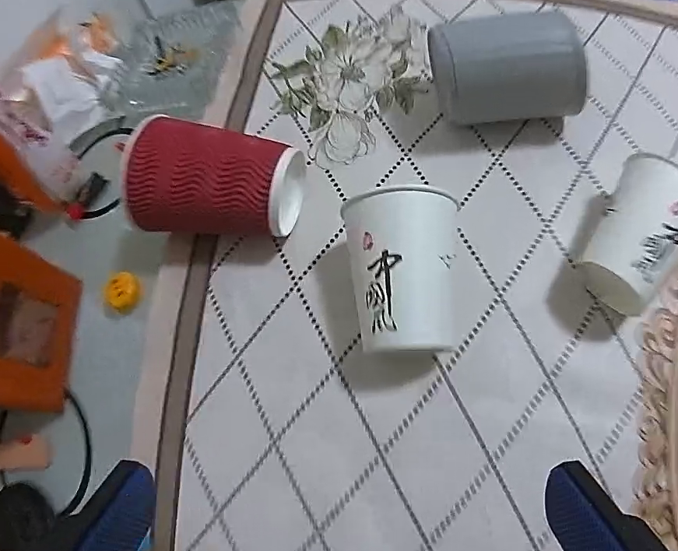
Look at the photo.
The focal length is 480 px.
Q: How far back from the red ribbed cup at (207, 185) is the spot at pixel (222, 36) along the optical axis?
A) 0.066m
B) 0.138m
A: B
Q: How far back from the patterned tablecloth at (421, 497) is the spot at pixel (651, 68) along the optical axis?
A) 0.268m
B) 0.154m
C) 0.088m
A: C
Q: Please report the distance between the lens and the white paper cup at (403, 271).
A) 0.131m
B) 0.257m
A: B
Q: For this image, is the grey cup at (507, 64) less than 0.2m away from the camera?
A) Yes
B) No
A: B
Q: Estimate the distance between the camera and the spot at pixel (228, 381).
A) 0.313m
B) 0.147m
A: A
Q: I want the one farther from the camera, the spot at pixel (486, 187) or the spot at pixel (448, 429).
A) the spot at pixel (448, 429)
B) the spot at pixel (486, 187)
A: B
Q: Say the depth of the spot at pixel (326, 203).
A) 0.219m
B) 0.350m
A: B
